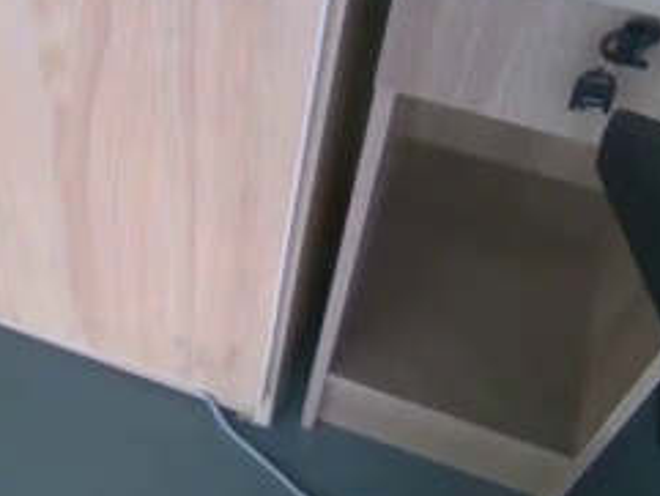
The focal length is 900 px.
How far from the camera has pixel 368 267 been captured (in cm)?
106.9

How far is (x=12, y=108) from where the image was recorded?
70.8 cm

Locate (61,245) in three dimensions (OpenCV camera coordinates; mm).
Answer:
(-258, -1, 837)

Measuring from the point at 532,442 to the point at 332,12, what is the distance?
0.569 meters

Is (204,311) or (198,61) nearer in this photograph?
(198,61)

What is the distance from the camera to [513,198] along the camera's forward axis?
1148 mm

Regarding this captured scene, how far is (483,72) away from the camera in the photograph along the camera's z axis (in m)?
0.609

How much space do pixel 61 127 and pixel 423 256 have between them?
0.506 metres

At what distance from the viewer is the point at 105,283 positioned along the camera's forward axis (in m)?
0.874

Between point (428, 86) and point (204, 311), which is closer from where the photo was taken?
point (428, 86)

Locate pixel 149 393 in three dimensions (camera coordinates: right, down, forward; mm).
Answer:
(-216, 172, 1060)

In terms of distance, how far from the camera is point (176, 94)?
0.660 metres

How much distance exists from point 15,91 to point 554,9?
0.406m

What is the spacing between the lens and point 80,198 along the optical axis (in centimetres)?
77.9

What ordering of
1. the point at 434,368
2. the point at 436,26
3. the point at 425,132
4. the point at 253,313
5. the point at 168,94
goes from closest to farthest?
1. the point at 436,26
2. the point at 168,94
3. the point at 253,313
4. the point at 434,368
5. the point at 425,132

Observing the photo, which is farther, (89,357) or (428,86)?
(89,357)

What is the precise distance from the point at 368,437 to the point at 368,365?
4.51 inches

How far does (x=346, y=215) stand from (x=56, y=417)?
1.449 feet

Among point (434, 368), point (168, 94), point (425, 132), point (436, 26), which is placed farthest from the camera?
point (425, 132)

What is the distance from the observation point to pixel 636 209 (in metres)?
0.132

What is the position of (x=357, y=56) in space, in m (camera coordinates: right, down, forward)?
(0.018, -0.139, 0.657)

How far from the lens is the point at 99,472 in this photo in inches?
39.25

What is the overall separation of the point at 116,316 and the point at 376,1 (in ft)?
1.464
